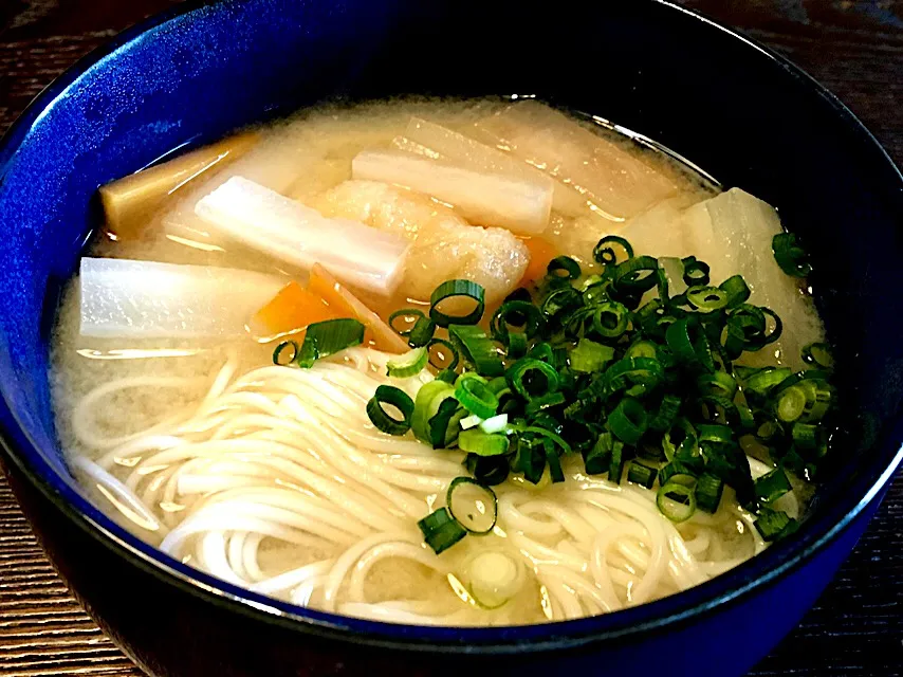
Input: how far between the sliced daikon radish near (x=305, y=236) and the orange carrot slice near (x=354, y=310)
Output: 1.8 centimetres
Input: Between the chopped green onion near (x=329, y=340) and the scallion ring near (x=473, y=505), how far is it?
Output: 3.5 centimetres
Input: how far between the point at (x=718, y=57) and the point at (x=748, y=121)
Output: 1.2 centimetres
Input: Let me know the depth of the point at (x=61, y=399).
Output: 20.9 centimetres
